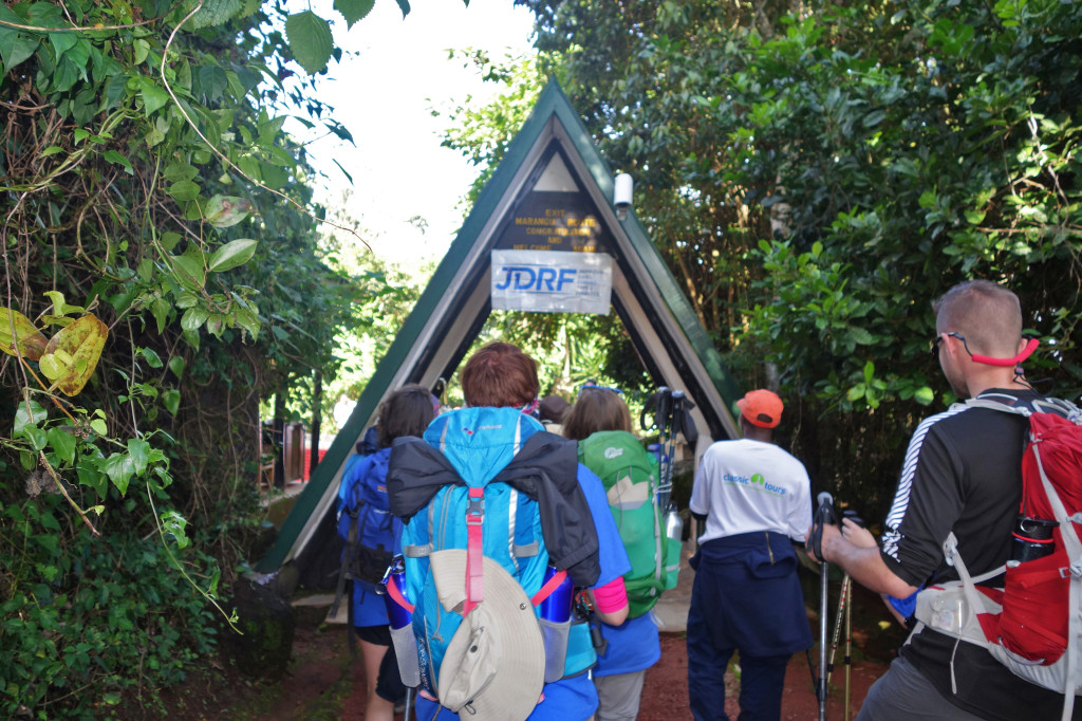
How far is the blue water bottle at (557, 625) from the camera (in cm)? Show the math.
Endpoints: (556, 570), (547, 683)
Real size ≈ 36.5 cm
Size in the image = √((556 − 547)² + (683 − 570)²) = 113 px
Focal length ≈ 790 px
Distance from the camera = focal length × real size / size in the image = 790 × 36.5 / 113 = 255.2 cm
